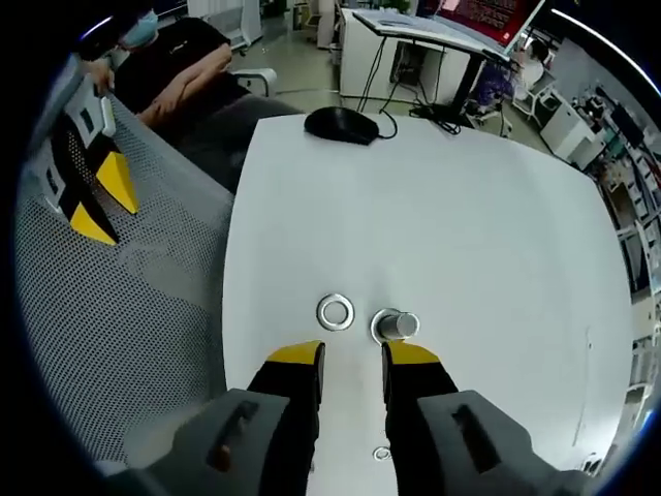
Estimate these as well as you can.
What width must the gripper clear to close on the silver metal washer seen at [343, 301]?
Probably around 1.3 inches.

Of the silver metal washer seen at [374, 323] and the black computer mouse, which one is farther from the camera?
The black computer mouse is further away.

